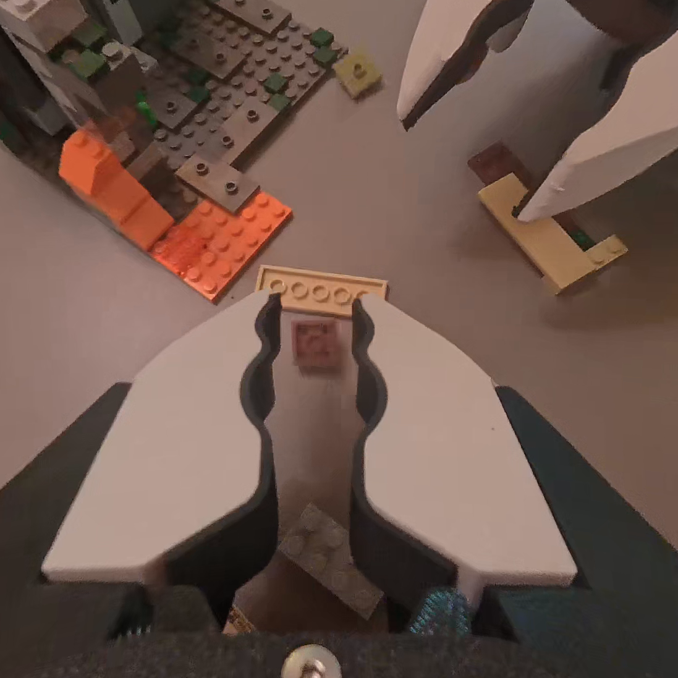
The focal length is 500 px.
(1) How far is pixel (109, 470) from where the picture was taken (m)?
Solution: 0.07 m
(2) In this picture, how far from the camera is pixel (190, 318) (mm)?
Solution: 184 mm
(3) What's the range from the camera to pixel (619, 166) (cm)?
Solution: 13 cm
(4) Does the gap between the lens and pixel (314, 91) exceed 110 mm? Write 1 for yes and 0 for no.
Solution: 1
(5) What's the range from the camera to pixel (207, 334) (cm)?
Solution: 11 cm
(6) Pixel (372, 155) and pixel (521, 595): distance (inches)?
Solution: 7 in
